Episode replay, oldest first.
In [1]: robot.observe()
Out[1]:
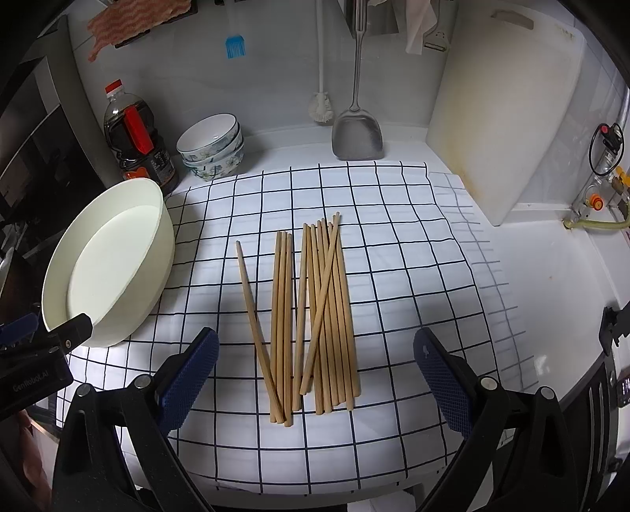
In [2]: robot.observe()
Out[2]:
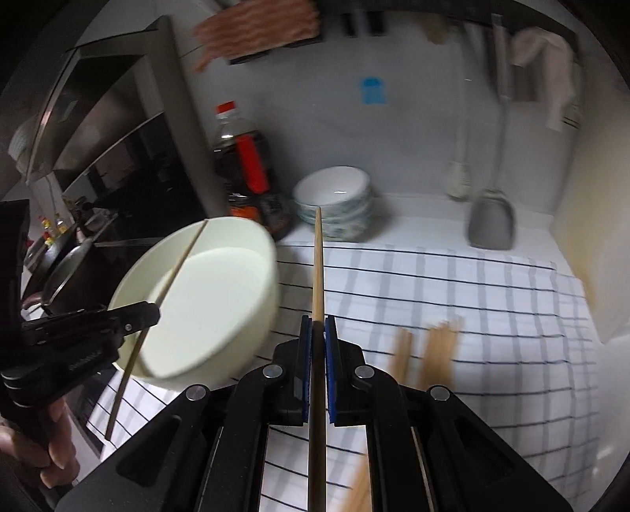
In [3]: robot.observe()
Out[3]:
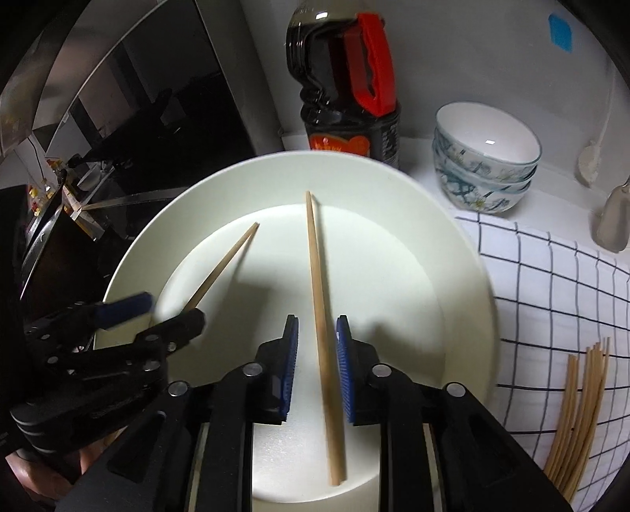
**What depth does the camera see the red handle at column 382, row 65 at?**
Roughly 13.3 centimetres.

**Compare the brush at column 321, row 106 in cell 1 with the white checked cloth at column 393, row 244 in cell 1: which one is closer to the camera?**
Closer: the white checked cloth

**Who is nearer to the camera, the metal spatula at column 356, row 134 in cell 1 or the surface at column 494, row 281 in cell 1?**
Should be the surface at column 494, row 281 in cell 1.

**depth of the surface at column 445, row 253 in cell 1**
It's roughly 30.3 centimetres from the lens.

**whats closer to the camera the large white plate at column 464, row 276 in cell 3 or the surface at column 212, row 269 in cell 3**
That would be the large white plate at column 464, row 276 in cell 3.

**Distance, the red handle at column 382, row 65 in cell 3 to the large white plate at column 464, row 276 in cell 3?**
That's roughly 16.5 centimetres.

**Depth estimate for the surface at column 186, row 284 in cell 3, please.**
Close to 21.4 centimetres.

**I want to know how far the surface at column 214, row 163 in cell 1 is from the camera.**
The surface at column 214, row 163 in cell 1 sits about 34.5 centimetres away.

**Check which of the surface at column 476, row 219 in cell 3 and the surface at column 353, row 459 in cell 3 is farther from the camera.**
The surface at column 476, row 219 in cell 3 is further away.

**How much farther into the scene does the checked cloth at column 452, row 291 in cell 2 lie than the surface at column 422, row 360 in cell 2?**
About 5.1 centimetres.

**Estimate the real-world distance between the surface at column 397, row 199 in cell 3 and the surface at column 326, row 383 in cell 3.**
They're about 13.8 centimetres apart.

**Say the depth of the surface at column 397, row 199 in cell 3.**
It's 16.9 centimetres away.

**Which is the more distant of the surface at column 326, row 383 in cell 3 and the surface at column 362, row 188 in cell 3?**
Probably the surface at column 362, row 188 in cell 3.

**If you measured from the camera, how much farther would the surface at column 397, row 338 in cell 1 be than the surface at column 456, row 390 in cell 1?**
The gap is 18.3 centimetres.

